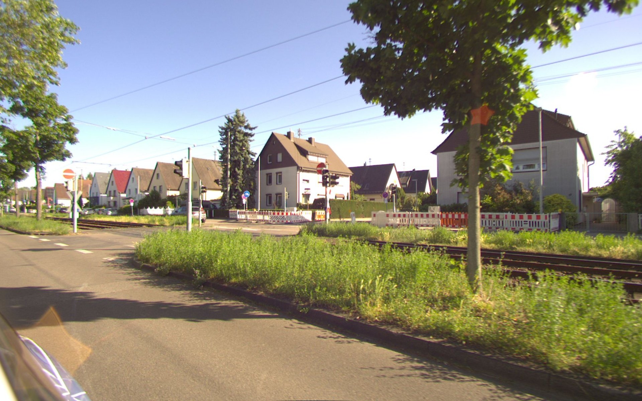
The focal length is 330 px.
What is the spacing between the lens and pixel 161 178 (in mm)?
67905

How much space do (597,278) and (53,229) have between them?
26.1 metres

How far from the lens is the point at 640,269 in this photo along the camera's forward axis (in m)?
8.15

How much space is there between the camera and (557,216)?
21573 mm

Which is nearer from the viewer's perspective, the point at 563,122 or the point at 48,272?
the point at 48,272

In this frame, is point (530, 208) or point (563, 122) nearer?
point (530, 208)

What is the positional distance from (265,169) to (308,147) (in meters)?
7.27

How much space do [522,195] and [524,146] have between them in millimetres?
4361

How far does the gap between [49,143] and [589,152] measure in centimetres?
4314

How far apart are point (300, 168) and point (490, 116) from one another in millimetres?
37606

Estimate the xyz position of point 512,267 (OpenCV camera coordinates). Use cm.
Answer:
(506, 171, 859)

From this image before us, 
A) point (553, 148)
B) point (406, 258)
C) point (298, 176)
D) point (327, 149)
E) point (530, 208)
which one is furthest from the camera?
point (327, 149)

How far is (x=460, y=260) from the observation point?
958 centimetres

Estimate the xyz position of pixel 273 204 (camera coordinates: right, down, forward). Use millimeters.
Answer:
(-5793, 592, 44887)

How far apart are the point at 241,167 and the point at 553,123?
3276 cm

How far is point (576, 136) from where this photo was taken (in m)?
23.6

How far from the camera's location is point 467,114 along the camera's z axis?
168 inches

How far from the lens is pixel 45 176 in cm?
2435

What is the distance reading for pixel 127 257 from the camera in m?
10.3

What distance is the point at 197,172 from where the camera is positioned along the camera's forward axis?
5899 centimetres

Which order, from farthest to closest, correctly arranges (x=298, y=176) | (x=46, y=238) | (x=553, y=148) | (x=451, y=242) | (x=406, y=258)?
(x=298, y=176) → (x=553, y=148) → (x=46, y=238) → (x=451, y=242) → (x=406, y=258)

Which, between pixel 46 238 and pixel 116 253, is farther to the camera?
pixel 46 238

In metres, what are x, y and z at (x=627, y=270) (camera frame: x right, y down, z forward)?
(7.65, 1.70, 8.20)
